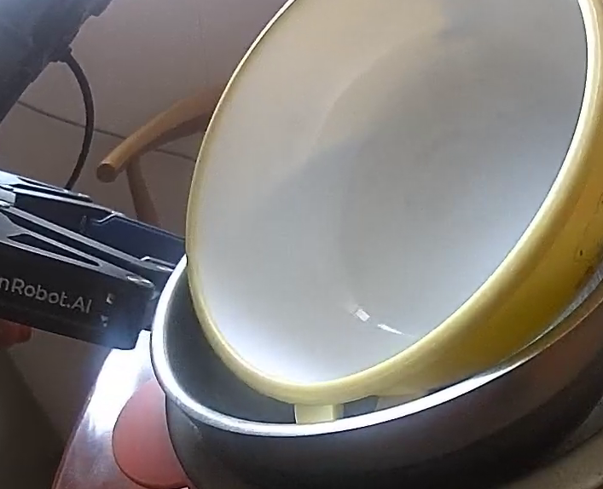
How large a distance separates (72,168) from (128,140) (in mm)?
190

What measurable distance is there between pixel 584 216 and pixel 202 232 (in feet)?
0.33

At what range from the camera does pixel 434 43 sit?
0.426 ft

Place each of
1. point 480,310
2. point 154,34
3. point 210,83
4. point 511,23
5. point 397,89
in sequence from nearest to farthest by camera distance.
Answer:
point 480,310
point 511,23
point 397,89
point 154,34
point 210,83

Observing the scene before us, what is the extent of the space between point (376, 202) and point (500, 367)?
69 millimetres

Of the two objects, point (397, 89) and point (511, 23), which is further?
point (397, 89)

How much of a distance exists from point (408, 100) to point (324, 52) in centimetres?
3.1

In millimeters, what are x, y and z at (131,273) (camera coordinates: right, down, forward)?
(-48, 6, 144)

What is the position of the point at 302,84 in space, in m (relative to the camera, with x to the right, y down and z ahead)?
(-0.002, -0.047, 0.152)

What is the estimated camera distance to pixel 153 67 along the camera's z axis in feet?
2.87

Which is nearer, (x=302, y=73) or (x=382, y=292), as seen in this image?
(x=382, y=292)

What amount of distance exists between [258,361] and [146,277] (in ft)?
0.21

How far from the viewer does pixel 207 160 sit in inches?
6.05

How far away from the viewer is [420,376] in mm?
79

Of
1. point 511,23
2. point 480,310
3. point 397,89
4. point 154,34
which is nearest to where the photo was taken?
point 480,310

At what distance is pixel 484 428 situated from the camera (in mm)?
77

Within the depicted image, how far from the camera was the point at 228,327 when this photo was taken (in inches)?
4.81

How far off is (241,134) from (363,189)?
0.04 m

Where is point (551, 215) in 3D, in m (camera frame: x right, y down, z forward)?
(0.035, -0.005, 0.069)

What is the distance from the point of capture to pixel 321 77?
15.0 centimetres

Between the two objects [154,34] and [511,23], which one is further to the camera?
[154,34]

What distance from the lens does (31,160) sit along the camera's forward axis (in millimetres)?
838

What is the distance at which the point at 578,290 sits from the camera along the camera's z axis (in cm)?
7.8
